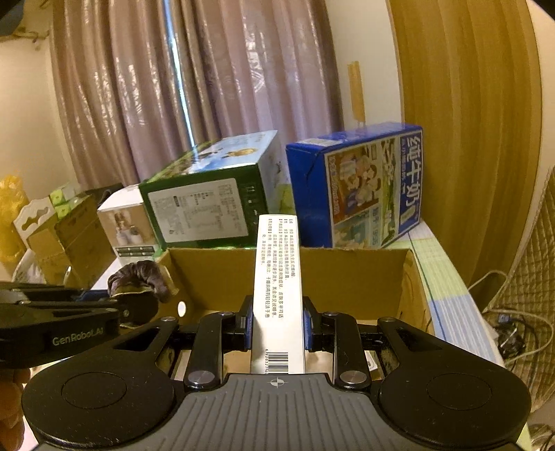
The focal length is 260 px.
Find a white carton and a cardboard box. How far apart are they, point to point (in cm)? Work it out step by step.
White carton: at (278, 337), depth ≈ 10.9 cm
Cardboard box: at (357, 182), depth ≈ 38.2 cm
Gap in the image plane ≈ 18.2 cm
Depth gap = 38.2 - 10.9 = 27.3 cm
Straight-line distance = √(gap in the image plane² + depth gap²) = √(18.2² + 27.3²) = 32.8 cm
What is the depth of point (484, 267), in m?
0.66
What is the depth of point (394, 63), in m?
0.43
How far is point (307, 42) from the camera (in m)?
1.01
